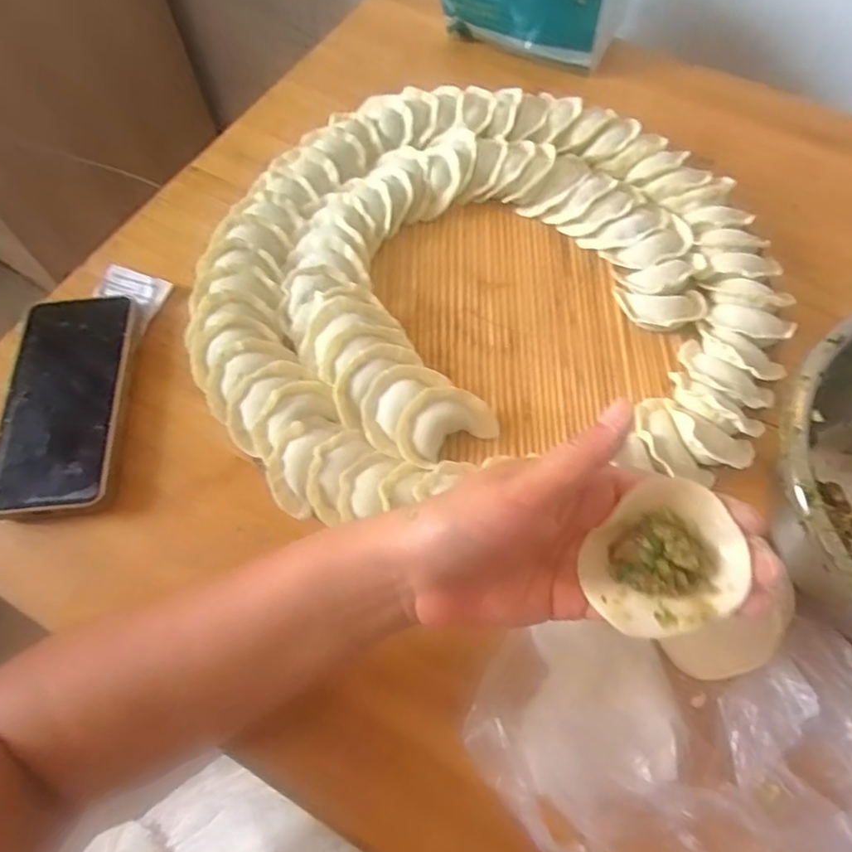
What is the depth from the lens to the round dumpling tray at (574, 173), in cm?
42.4
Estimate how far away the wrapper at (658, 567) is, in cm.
24.0
